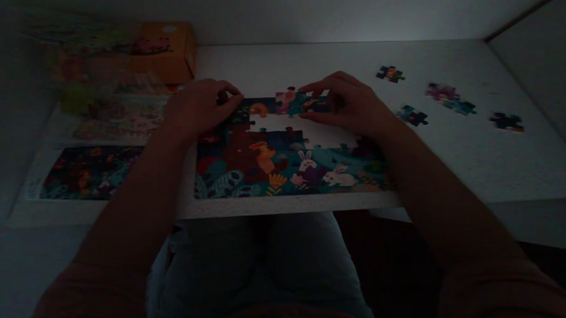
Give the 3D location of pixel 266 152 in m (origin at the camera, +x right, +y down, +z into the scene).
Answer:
(-0.028, -0.014, 0.321)

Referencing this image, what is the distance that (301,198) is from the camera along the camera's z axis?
12.23 inches

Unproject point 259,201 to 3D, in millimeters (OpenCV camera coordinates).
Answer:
(-36, 83, 300)

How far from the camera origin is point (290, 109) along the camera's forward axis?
0.31 meters

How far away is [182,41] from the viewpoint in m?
0.29

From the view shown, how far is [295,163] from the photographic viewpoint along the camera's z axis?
322mm

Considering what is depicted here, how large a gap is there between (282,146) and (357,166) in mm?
126

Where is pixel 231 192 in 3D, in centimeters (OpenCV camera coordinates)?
(-7.8, 6.7, 29.6)

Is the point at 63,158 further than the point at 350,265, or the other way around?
the point at 350,265

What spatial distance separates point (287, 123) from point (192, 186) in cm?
20.6

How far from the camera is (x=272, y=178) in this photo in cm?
31.1

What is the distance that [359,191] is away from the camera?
326 millimetres

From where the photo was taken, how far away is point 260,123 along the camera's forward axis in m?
0.34

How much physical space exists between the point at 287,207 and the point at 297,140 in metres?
0.14

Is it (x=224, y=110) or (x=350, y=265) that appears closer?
(x=224, y=110)

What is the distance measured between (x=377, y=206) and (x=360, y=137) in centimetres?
14.3

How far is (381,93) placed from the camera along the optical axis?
38.8 cm

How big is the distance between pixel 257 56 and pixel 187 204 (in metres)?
0.39

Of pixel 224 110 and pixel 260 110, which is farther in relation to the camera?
pixel 260 110

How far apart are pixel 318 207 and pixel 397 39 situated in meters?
0.50

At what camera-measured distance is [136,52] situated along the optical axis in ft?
0.89
